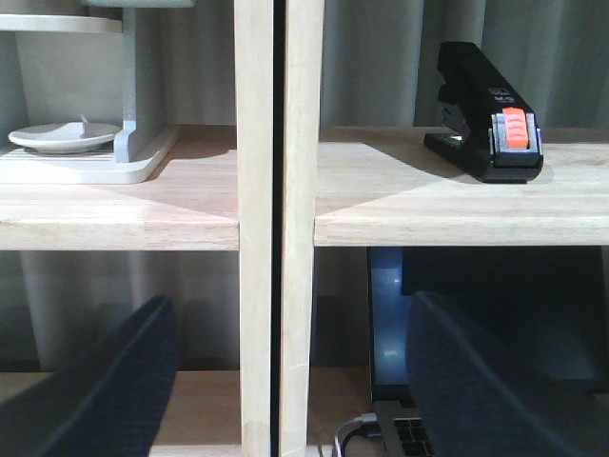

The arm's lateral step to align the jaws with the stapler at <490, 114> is 14.5 cm right.
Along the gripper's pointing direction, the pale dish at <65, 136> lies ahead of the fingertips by 26.4 cm.
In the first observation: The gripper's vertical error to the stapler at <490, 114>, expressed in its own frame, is 1.1 cm up.
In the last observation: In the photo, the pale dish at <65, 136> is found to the left of the gripper.
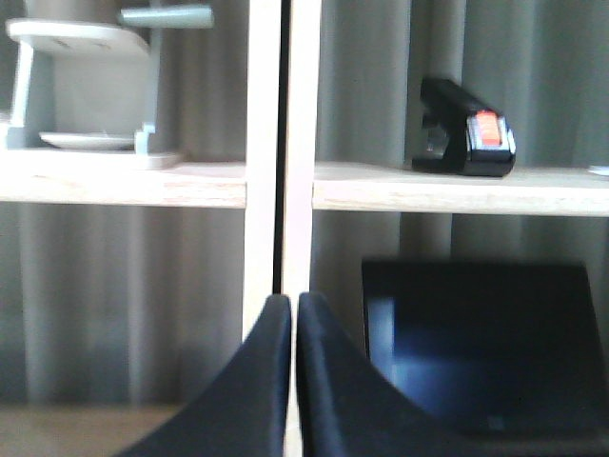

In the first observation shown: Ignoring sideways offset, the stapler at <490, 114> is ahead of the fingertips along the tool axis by 23.2 cm.
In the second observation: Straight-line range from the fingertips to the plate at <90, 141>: 32.4 cm.
